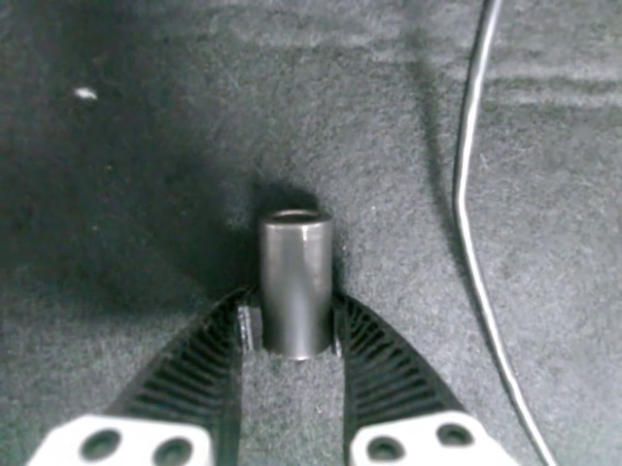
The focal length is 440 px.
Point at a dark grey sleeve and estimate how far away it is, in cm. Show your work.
Location: (296, 282)
Edge pixels: (295, 209), (295, 359)
Size in the image = 359 - 209 = 150 px
True size: about 3.8 cm
Depth = focal length * true size / size in the image = 440 * 3.8 / 150 = 11.1 cm
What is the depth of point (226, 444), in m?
0.08
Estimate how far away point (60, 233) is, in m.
0.12
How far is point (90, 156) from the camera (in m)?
0.12
